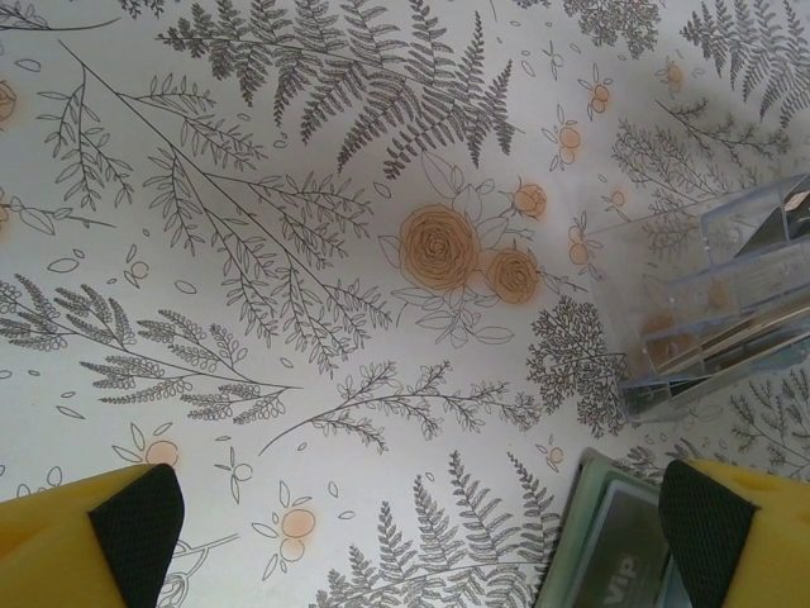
I'm aiming for the card holder located at (595, 532): left or right from here? Reply in plain English. Answer: From the hand's current position, the card holder located at (595, 532) is to the right.
Need the vertical delta between the gripper's pointing axis and the card holder located at (595, 532) in tool coordinates. Reply in plain English. Answer: In gripper coordinates, the vertical delta from the gripper's pointing axis to the card holder located at (595, 532) is 133 millimeters down.
Along the line the hand is pointing, how far ahead of the fingertips does the card holder located at (595, 532) lie? Reply in plain English. Answer: The remaining forward travel before the fingers are even with the card holder located at (595, 532) is 98 millimeters.
